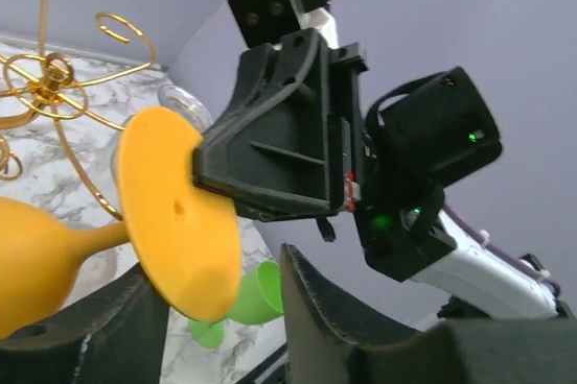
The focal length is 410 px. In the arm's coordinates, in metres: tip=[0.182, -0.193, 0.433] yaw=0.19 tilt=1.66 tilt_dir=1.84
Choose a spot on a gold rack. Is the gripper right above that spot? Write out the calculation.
Gold rack: at (41, 94)
Going straight down, the gripper lands at: (218, 259)
Gap right in the image ≈ -0.085 m
Gap up in the image ≈ 0.155 m
Image right, in the arm's axes = (cos(yaw), sin(yaw)) = (cos(0.19), sin(0.19)) = (0.982, 0.189)
Image up, in the arm's axes = (-sin(yaw), cos(yaw)) = (-0.189, 0.982)
Move = gap right × image right + gap up × image up = -0.085 × (0.982, 0.189) + 0.155 × (-0.189, 0.982) = (-0.113, 0.136) m
Target = tip + move = (0.182, -0.193) + (-0.113, 0.136) = (0.069, -0.057) m
Distance to move = √((-0.113)² + 0.136²) = 0.177 m
Lined up (within 0.02 m)? 0.177 ≥ 0.02, so no
